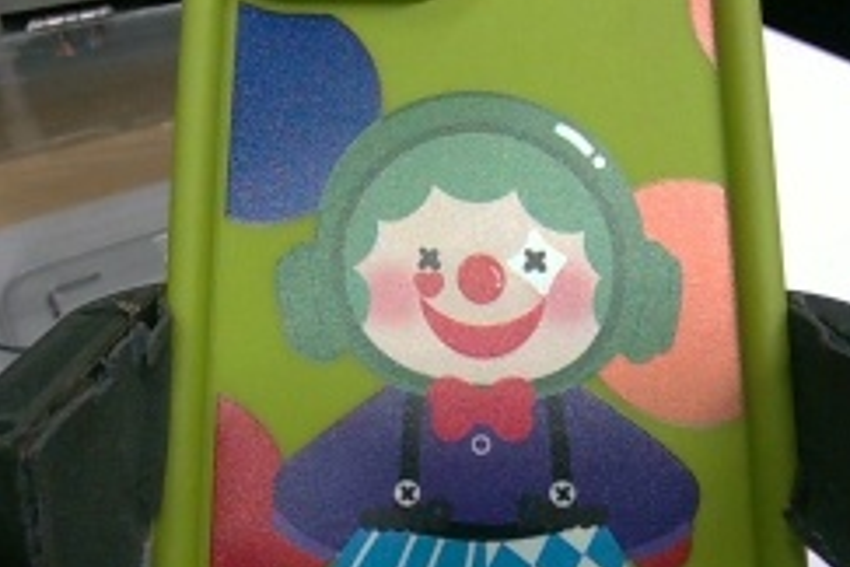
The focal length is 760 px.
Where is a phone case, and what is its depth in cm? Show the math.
Position in the image: (473, 544)
Edges: (173, 308), (781, 308)
Span in pixels = 781 - 173 = 608 px
Actual span ≈ 6.7 cm
Depth = focal length * actual span / span in pixels = 760 * 6.7 / 608 = 8.4 cm
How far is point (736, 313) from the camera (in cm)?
8.5
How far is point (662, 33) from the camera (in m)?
0.091
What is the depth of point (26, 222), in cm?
33.4
